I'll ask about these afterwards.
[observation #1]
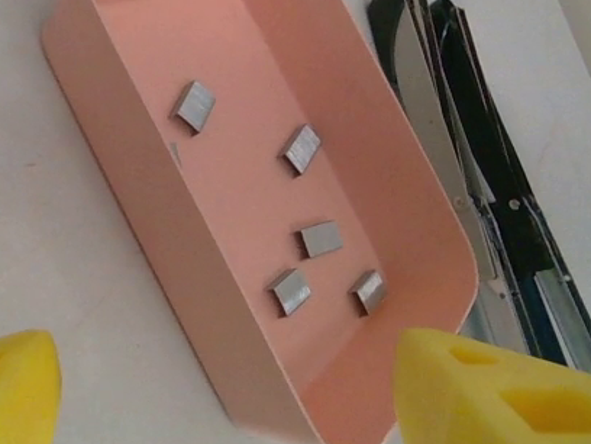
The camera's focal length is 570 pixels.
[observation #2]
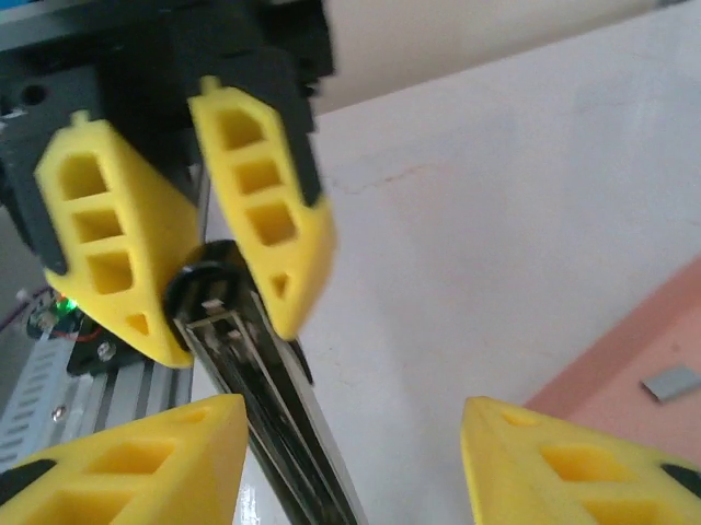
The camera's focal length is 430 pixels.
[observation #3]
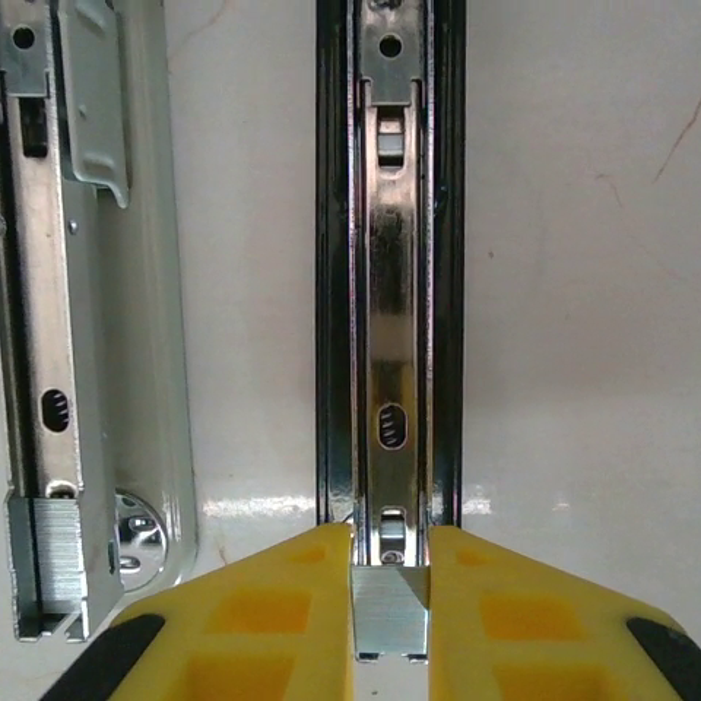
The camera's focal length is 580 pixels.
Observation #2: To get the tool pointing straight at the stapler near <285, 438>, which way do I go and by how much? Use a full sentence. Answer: Depth aside, aligning with the stapler near <285, 438> needs a move of 2.0 cm to the left and 3.1 cm down.
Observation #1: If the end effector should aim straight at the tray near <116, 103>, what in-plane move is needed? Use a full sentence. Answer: In the wrist camera view, aligning the jaws with the tray near <116, 103> takes a move of 3.2 cm to the left and 1.0 cm up.
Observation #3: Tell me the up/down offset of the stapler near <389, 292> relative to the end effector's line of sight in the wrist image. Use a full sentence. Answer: In end-effector coordinates, the vertical delta from the gripper's pointing axis to the stapler near <389, 292> is 3.4 cm up.
